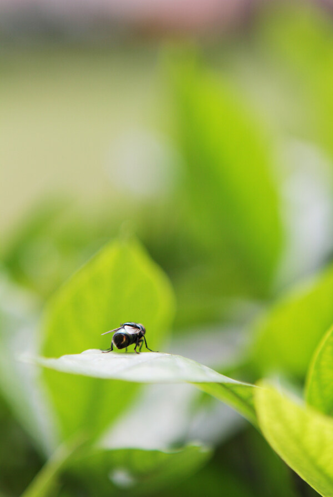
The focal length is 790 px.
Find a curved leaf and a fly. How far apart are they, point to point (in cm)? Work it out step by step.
Curved leaf: pixel (156, 374), depth: about 12.3 cm
Fly: pixel (128, 336), depth: about 14.9 cm
Gap in the image plane: about 0.6 cm
Depth gap = 14.9 - 12.3 = 2.6 cm
Total distance = sqrt(gap in the image plane^2 + depth gap^2) = sqrt(0.6^2 + 2.6^2) = 2.7 cm
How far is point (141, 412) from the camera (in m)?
0.183
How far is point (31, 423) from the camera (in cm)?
17.9
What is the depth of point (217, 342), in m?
0.219
